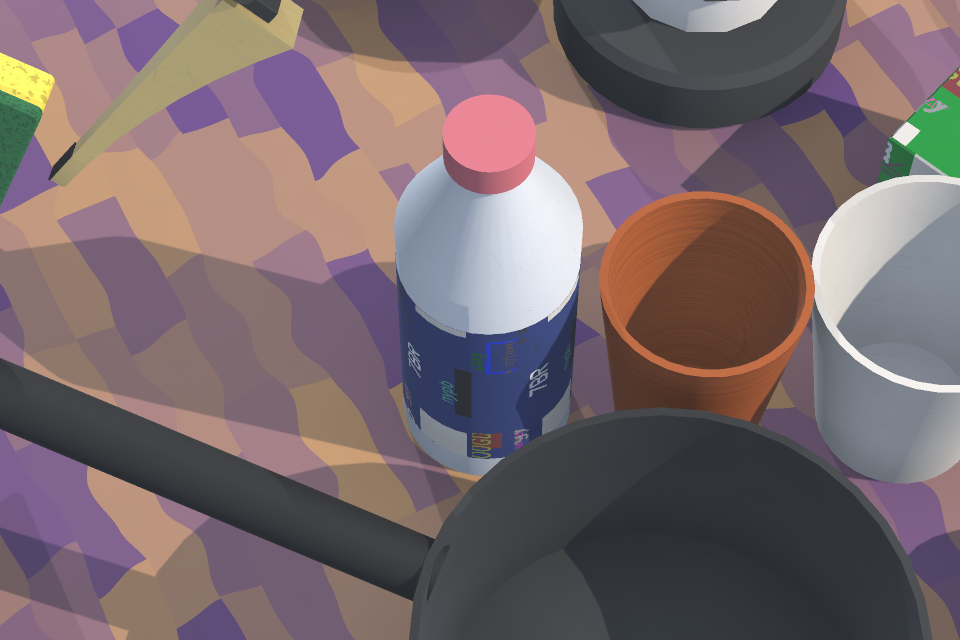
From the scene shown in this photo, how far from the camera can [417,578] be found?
2.605 ft

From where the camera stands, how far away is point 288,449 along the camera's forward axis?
0.920m

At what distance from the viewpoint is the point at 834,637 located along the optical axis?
2.882 ft

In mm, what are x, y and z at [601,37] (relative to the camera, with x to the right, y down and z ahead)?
(49, -114, 974)

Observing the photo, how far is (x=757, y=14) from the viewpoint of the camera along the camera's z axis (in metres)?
0.975

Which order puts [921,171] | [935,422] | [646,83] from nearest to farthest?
1. [935,422]
2. [921,171]
3. [646,83]

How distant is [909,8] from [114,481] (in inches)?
15.41

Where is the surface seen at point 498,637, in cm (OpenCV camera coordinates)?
(0.7, 11.6, 87.8)

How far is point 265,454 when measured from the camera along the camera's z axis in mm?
919

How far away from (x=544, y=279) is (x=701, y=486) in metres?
0.110

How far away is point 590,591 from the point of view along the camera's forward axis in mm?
887

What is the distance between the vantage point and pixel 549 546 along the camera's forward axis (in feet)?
2.915

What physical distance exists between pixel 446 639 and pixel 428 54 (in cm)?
27.2

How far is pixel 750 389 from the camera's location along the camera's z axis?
836mm

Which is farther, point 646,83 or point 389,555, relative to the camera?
point 646,83

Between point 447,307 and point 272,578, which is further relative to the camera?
point 272,578

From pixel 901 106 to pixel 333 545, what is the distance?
344 mm
